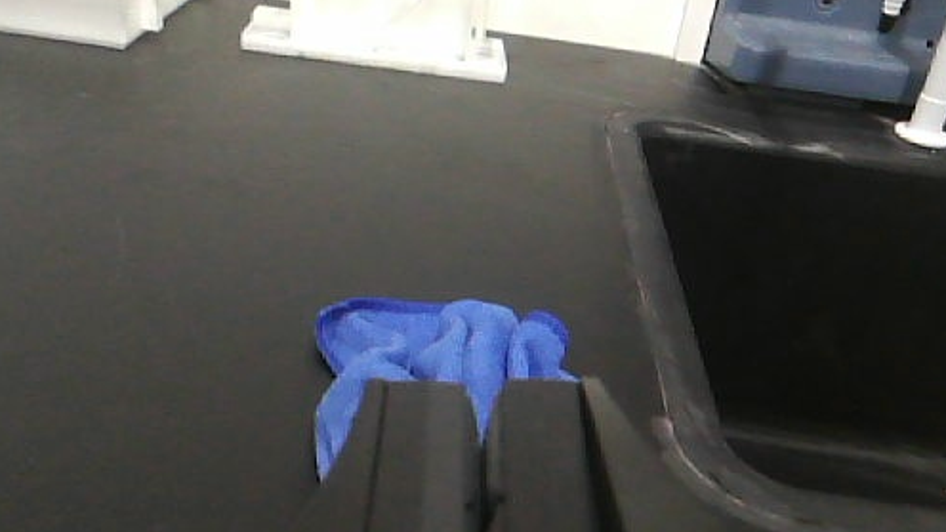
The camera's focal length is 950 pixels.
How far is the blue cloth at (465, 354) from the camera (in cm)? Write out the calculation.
Actual size ~ 9.8 cm
Opposite edges: (327, 390), (565, 330)
Size in the image = sqrt((565 - 327)**2 + (390 - 330)**2) = 245 px
Depth = focal length * actual size / size in the image = 950 * 9.8 / 245 = 38.0 cm
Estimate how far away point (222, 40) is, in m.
0.794
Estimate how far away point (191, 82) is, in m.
0.703
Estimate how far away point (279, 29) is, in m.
0.813
